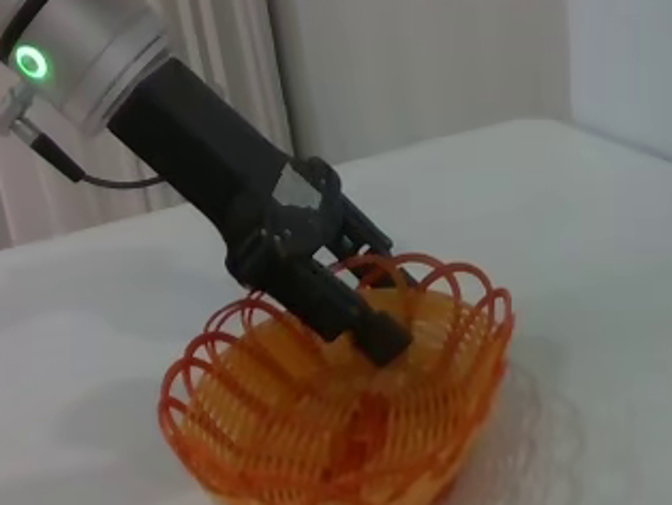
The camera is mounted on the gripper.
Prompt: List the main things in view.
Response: A robot arm with a black gripper and a cable, an orange woven basket, a white table, and a pale curtain behind.

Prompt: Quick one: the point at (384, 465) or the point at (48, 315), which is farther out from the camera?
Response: The farther one is the point at (48, 315).

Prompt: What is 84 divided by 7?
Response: It's 12.

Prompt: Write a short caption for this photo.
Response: Robot gripper reaching into a woven basket

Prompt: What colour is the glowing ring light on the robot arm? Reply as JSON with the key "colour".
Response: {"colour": "green"}

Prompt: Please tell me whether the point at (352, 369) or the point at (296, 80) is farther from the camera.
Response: Looks like the point at (296, 80).

